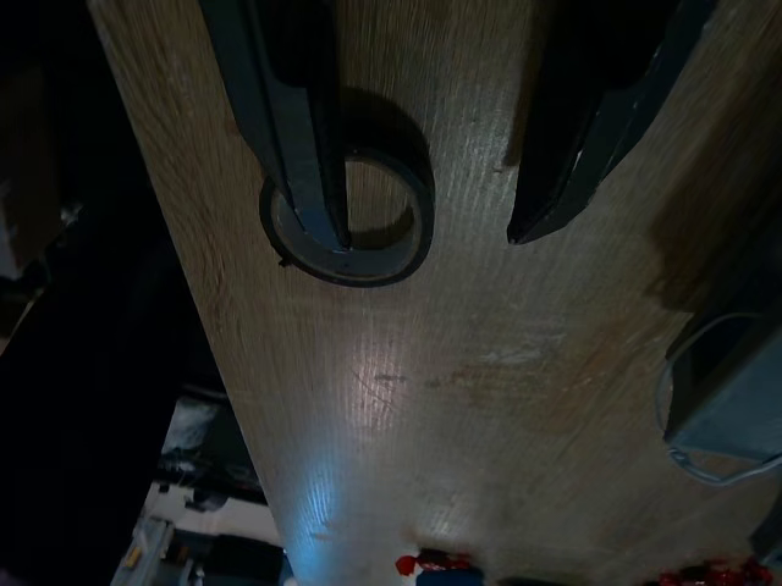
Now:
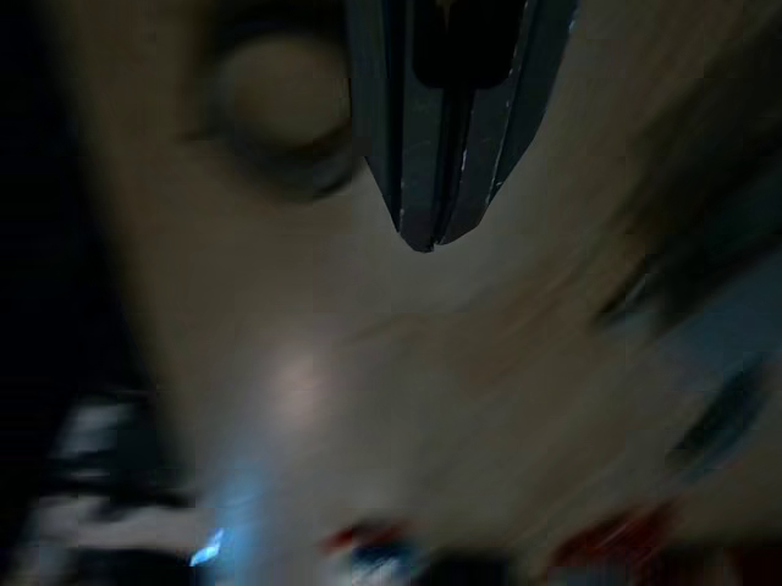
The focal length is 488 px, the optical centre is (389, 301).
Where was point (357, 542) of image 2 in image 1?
[422, 568]
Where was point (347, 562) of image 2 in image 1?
[414, 584]
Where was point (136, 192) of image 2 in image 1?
[191, 267]
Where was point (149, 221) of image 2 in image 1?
[205, 291]
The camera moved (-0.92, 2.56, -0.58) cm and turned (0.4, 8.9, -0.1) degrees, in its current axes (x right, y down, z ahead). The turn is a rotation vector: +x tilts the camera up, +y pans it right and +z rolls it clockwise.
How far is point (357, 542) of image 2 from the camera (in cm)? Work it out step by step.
In image 1: (422, 568)
Lens distortion: small
With the camera's turn undone = (422, 568) rotated by (-0.4, -8.9, 0.1) degrees = (346, 573)
Parallax in y = 573 - 542 = 31 px
Pixels from centre = 573 - 301 = 272 px
Depth = (focal length * move down - pixels from centre * move ahead) / parallax = (488 * 2.56 - 272 * (-0.58)) / 31 = (1249.28 - (-157.76)) / 31 = 1407.04 / 31 = 45.4 cm
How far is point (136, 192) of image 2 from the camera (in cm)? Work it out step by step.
In image 1: (191, 267)
Lens distortion: small
With the camera's turn undone = (191, 267) rotated by (-0.4, -8.9, 0.1) degrees = (96, 267)
Parallax in y = 267 - 192 = 75 px
Pixels from centre = 267 - 301 = -34 px
Depth = (focal length * move down - pixels from centre * move ahead) / parallax = (488 * 2.56 - (-34) * (-0.58)) / 75 = (1249.28 - 19.72) / 75 = 1229.56 / 75 = 16.4 cm
